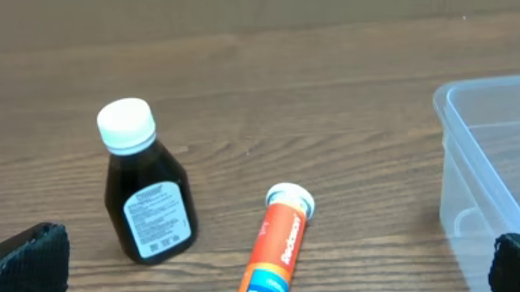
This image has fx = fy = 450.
Gripper's leading side when heading for the dark bottle at pixel (148, 195), camera view: left or right?
[a] right
[b] left

b

Would shifting the gripper to the left, as the camera sees it, shrink its sideways misalignment with the white cap at pixel (127, 124)?
[a] no
[b] yes

b

To keep clear of the dark bottle at pixel (148, 195), should the operator jog the gripper to the right or left, as seen in the camera image?
[a] left
[b] right

b

